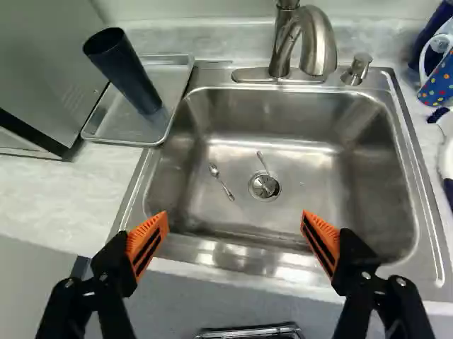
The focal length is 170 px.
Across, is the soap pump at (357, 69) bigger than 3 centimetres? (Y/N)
Y.
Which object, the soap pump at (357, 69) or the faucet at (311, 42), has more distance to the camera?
soap pump
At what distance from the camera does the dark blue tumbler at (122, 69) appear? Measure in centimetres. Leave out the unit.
34.2
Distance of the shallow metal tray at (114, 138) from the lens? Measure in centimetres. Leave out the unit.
43.5
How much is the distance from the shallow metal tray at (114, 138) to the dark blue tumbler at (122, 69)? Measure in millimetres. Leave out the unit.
173
